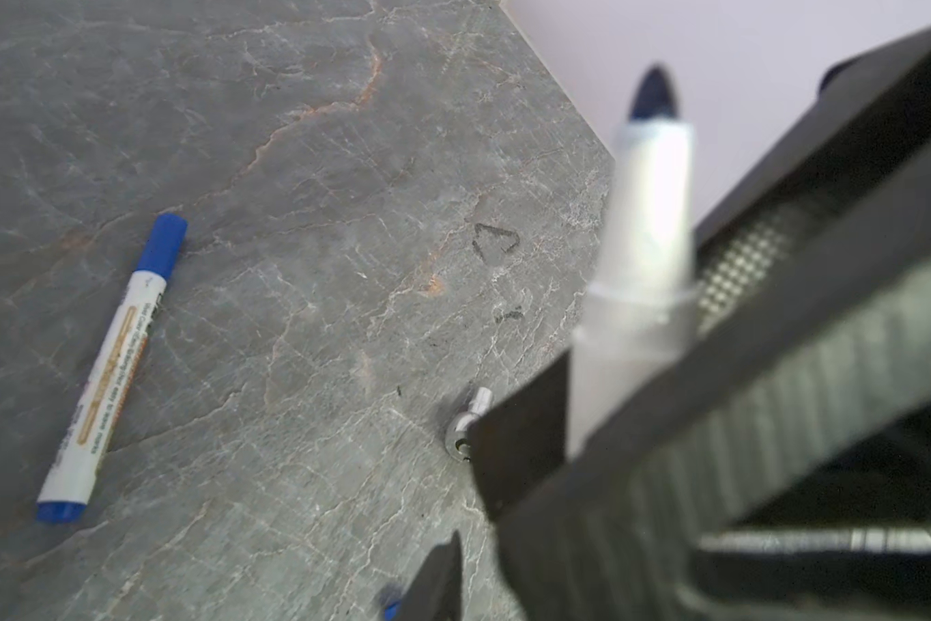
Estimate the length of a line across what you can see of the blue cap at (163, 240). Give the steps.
Real span ≈ 3.1 cm
Edges: (153, 272), (173, 214)
Span in pixels = sqrt((173 - 153)^2 + (272 - 214)^2) = 61 px
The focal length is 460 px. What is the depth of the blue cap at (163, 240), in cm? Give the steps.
Distance = focal length * real span / span in pixels = 460 * 3.1 / 61 = 23.4 cm
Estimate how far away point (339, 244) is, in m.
0.29
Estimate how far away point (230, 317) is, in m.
0.24
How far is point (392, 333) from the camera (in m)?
0.29
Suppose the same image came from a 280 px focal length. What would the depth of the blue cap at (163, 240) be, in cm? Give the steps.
Distance = focal length * real span / span in pixels = 280 * 3.1 / 61 = 14.2 cm
